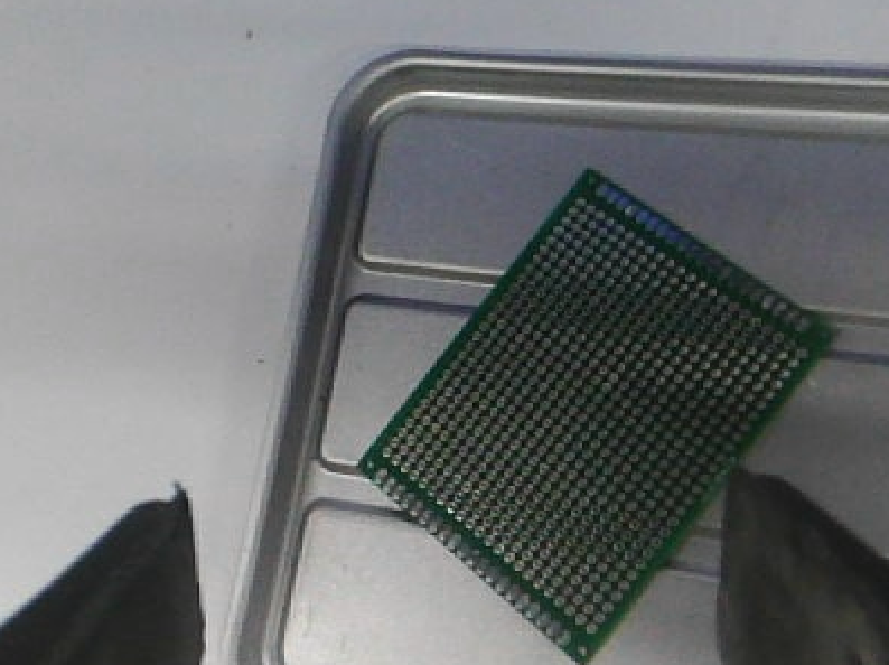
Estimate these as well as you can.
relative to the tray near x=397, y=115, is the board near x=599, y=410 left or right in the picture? right
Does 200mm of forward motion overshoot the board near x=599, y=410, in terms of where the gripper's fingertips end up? Yes
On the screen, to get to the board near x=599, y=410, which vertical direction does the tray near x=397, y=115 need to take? down
